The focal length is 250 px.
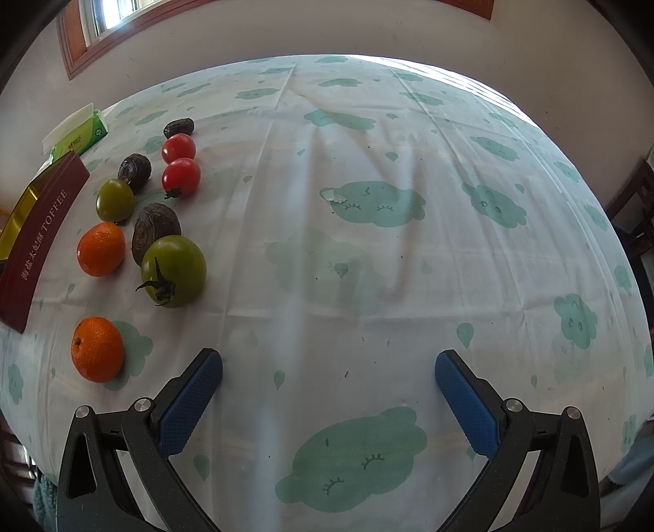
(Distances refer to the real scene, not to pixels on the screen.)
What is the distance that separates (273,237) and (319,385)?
87 millimetres

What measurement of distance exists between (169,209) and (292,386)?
0.123 meters

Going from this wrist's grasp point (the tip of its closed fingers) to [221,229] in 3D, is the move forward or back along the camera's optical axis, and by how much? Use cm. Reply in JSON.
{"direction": "forward", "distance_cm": 2.0}

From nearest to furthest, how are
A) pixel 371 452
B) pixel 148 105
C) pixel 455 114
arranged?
1. pixel 371 452
2. pixel 455 114
3. pixel 148 105

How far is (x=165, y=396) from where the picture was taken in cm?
6.8

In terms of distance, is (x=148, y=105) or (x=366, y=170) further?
(x=148, y=105)

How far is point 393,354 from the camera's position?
4.49 inches

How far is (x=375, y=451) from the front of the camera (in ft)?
0.300

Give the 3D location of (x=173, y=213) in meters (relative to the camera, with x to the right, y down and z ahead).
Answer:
(-0.093, -0.039, 0.128)

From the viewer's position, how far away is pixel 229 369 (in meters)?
0.108

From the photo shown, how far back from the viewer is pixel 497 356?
0.366ft

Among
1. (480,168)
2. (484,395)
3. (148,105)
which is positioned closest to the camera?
(484,395)

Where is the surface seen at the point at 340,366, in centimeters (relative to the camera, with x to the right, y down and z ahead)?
(0.6, 4.1, 11.1)

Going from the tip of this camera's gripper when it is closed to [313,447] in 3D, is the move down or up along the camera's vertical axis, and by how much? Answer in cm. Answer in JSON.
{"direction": "down", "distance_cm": 3.8}

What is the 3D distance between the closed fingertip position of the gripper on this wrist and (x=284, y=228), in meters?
0.074

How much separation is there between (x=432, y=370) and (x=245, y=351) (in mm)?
91

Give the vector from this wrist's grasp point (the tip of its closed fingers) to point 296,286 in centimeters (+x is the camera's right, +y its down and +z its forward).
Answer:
(-1.7, -3.2, 0.1)

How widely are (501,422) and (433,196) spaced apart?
0.156m

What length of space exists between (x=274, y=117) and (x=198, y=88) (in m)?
0.271

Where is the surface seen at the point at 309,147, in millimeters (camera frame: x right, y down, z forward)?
(-16, -110, 193)

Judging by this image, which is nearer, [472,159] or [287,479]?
[287,479]

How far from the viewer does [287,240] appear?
0.145 meters

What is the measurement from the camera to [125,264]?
5.38 inches

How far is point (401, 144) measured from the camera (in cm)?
20.0

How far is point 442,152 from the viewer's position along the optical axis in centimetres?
20.0

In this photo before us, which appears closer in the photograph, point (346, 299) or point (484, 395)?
point (484, 395)

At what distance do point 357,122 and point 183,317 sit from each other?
9.13 inches
